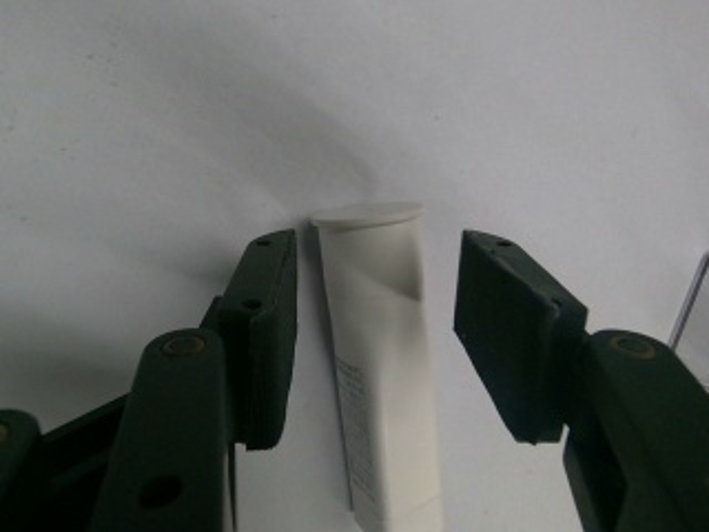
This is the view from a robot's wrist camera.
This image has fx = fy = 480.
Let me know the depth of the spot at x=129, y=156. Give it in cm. 10.4 centimeters
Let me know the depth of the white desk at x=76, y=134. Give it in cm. 9.9 centimeters
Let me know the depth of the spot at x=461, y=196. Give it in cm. 14.8 centimeters
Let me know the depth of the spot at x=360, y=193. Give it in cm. 13.2 centimeters
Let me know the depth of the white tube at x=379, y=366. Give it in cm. 11.6 centimeters
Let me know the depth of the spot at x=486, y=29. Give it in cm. 14.5 centimeters
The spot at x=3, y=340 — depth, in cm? 9.7 centimeters
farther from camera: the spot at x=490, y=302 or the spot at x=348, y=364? the spot at x=348, y=364
